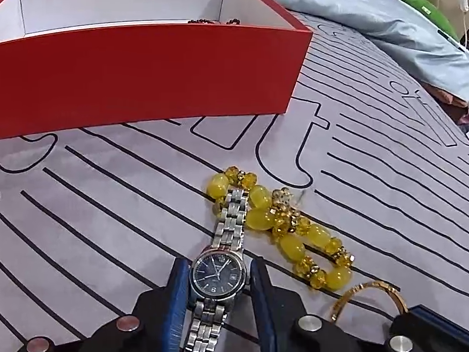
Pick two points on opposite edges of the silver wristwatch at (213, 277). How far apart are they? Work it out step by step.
True span ≈ 2.2 cm
Edge pixels: (191, 268), (240, 290)
Apparent span = sqrt((240 - 191)^2 + (290 - 268)^2) = 54 px
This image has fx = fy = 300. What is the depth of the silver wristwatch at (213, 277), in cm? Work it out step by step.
Distance from the camera = focal length * true span / apparent span = 300 * 2.2 / 54 = 12.2 cm
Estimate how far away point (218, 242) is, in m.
0.134
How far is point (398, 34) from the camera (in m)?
0.427
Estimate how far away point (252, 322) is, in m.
0.120
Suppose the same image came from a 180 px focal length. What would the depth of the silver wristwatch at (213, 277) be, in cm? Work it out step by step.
Distance from the camera = focal length * true span / apparent span = 180 * 2.2 / 54 = 7.3 cm
